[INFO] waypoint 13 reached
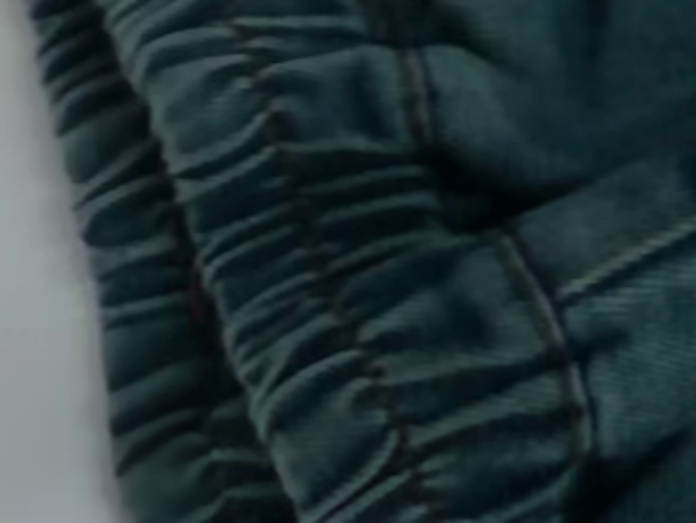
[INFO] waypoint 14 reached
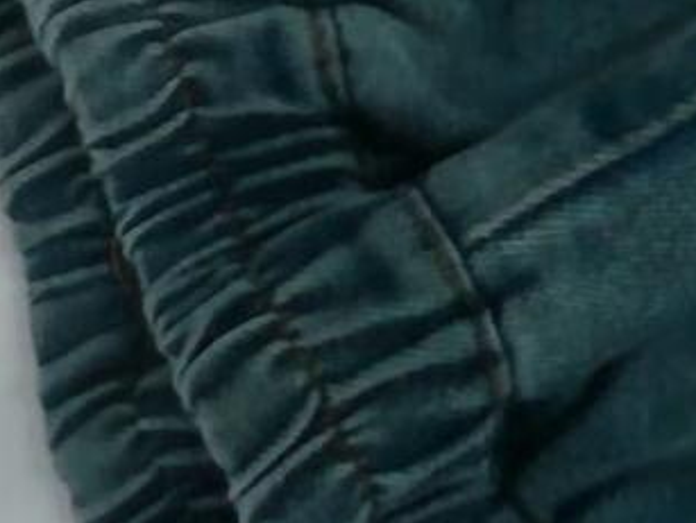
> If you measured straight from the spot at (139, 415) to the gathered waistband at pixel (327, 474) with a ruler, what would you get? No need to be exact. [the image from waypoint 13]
3cm
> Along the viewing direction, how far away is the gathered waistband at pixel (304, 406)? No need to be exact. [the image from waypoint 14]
18cm
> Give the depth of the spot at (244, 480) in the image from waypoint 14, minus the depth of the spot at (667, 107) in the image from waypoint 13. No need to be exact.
-3cm
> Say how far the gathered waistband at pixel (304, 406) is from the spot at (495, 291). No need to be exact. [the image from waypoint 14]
3cm
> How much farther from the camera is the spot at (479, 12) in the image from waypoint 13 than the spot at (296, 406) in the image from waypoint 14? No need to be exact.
3cm
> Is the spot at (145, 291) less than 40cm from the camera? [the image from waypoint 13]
yes
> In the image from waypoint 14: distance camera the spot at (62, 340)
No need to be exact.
19cm
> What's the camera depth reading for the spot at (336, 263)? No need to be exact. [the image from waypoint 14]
19cm
